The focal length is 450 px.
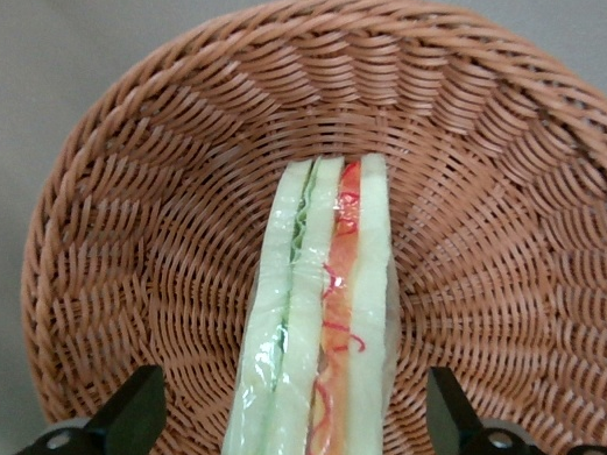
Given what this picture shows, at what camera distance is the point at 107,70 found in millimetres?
244

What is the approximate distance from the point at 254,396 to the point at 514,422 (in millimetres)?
154

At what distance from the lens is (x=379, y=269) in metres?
0.166

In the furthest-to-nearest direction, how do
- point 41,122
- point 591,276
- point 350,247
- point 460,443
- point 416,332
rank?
1. point 41,122
2. point 416,332
3. point 591,276
4. point 350,247
5. point 460,443

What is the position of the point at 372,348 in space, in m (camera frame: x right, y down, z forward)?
(0.024, 0.041, 0.153)

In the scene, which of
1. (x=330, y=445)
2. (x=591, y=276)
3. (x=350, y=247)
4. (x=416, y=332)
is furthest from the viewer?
(x=416, y=332)

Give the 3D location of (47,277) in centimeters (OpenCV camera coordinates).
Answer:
(-11.6, 2.3, 21.1)

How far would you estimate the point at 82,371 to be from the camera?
0.761ft

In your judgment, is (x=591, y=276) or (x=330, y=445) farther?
(x=591, y=276)

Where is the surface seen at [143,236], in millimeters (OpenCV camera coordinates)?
(-84, 5, 245)

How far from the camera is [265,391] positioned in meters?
0.151

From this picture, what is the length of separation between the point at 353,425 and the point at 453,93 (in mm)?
136

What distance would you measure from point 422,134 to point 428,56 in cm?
4.4

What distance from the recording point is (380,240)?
6.77 inches

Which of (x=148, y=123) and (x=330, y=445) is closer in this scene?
(x=330, y=445)

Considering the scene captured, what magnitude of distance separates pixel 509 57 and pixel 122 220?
18.8 cm

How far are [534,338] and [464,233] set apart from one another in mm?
67

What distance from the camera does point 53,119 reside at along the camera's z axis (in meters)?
0.254

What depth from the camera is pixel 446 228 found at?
0.711 ft

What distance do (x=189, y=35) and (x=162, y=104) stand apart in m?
0.031

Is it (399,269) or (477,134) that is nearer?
(477,134)

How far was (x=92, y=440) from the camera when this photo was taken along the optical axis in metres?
0.115

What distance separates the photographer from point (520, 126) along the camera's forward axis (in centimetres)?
18.1
